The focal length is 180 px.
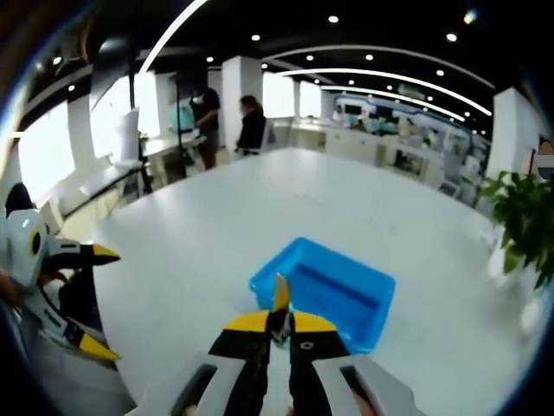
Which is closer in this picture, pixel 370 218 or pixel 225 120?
pixel 370 218

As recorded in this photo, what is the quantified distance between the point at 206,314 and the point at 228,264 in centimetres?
10.2

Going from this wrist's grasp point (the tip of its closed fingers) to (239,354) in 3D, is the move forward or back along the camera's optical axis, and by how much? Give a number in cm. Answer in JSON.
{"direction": "back", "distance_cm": 6.9}

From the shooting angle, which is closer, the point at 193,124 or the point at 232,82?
the point at 193,124

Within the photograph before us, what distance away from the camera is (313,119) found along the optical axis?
4.60 meters

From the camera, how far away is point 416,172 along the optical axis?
3.31m

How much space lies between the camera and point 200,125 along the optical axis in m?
1.87

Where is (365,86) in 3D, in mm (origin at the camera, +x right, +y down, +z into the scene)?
(2500, -3866, 3790)

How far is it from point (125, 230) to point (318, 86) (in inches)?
242.41

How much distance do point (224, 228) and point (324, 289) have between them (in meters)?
0.25

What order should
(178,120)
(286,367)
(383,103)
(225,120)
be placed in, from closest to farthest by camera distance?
(286,367) < (178,120) < (225,120) < (383,103)

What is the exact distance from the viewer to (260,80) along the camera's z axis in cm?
301.6

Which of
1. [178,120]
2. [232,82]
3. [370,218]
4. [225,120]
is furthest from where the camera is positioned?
[225,120]

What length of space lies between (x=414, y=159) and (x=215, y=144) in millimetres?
4245

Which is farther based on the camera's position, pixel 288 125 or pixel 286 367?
pixel 288 125

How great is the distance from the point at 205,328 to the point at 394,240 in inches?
16.08

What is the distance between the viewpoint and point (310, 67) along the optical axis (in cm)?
342.0

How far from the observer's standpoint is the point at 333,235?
1.238 feet

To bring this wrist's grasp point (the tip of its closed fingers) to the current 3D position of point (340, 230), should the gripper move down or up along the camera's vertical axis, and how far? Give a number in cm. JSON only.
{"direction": "up", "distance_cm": 3.9}

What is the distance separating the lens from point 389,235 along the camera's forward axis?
37.5cm

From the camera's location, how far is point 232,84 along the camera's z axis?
110.67 inches

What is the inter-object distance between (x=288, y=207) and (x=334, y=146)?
2296mm

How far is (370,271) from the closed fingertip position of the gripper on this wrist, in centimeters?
16.3

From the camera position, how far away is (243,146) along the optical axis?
1727 millimetres

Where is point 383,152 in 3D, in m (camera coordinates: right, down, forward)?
(1.684, -1.092, 2.449)

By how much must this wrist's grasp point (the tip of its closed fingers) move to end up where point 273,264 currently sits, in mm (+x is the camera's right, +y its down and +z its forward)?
(-11, 0, 123)

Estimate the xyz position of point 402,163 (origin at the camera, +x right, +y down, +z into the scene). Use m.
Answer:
(3.008, -1.377, 3.552)
